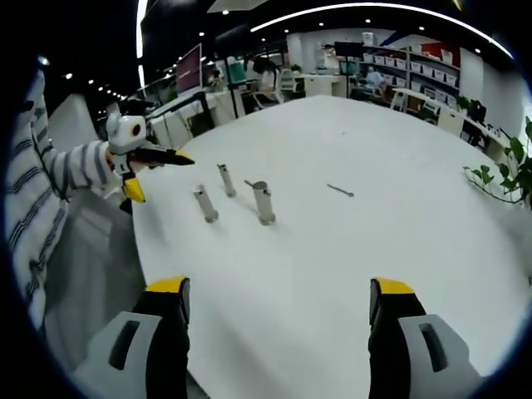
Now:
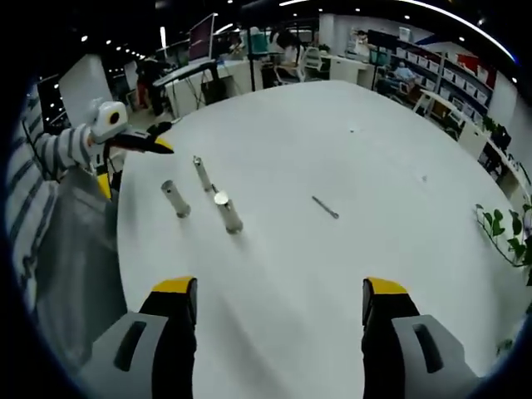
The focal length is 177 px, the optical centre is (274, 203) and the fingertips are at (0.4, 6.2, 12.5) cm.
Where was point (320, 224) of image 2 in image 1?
[340, 202]
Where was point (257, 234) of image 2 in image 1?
[289, 221]
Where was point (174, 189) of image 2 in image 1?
[205, 192]
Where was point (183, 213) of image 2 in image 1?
[211, 218]
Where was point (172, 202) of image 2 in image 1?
[201, 206]
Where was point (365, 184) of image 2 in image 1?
[366, 168]
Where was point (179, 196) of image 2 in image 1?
[209, 200]
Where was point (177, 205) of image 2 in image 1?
[206, 210]
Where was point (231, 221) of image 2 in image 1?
[266, 210]
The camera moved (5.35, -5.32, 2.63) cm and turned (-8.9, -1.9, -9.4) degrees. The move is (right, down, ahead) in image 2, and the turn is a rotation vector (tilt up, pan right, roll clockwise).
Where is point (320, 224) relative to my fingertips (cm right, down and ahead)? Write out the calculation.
Same point in image 1: (340, 202)
Lens distortion: small
With the camera's turn undone = (340, 202) rotated by (8.9, 1.9, 9.4) degrees = (349, 186)
Shift in y = 186 - 224 = -38 px
Pixels from centre = 186 - 203 = -17 px
Depth = (focal length × move down - pixels from centre × move ahead) / shift = (177 × (-5.32) - (-17) × 2.63) / (-38) = (-941.64 - (-44.71)) / (-38) = -896.93 / (-38) = 23.6 cm
Right of the camera ≈ 6.4 cm
Down from the camera ≈ 2.9 cm
Offset = (right, down, depth) - fingertips = (6.4, 2.9, 23.6) - (0.4, 6.2, 12.5) = (6.0, -3.3, 11.1) cm
If I closed now, would that point be between the fingertips? no
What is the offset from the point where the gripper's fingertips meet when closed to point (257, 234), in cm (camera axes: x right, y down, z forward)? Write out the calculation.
Same point in image 1: (289, 221)
Lens distortion: small
With the camera's turn undone = (289, 221) rotated by (8.9, 1.9, 9.4) degrees = (294, 196)
Shift in y = 196 - 234 = -38 px
Pixels from centre = 196 - 203 = -7 px
Depth = (focal length × move down - pixels from centre × move ahead) / shift = (177 × (-5.32) - (-7) × 2.63) / (-38) = (-941.64 - (-18.41)) / (-38) = -923.23 / (-38) = 24.3 cm
Right of the camera ≈ -2.4 cm
Down from the camera ≈ 4.4 cm
Offset = (right, down, depth) - fingertips = (-2.4, 4.4, 24.3) - (0.4, 6.2, 12.5) = (-2.8, -1.8, 11.8) cm
If I closed now, would that point be between the fingertips? no
